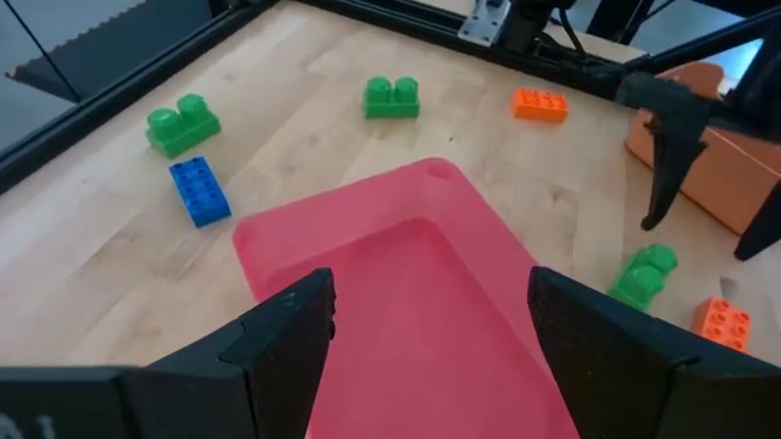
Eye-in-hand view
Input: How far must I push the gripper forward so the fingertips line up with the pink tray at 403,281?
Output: 7.9 inches
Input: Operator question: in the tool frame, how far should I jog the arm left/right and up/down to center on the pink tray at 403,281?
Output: 0.1 inches left; 4.1 inches down
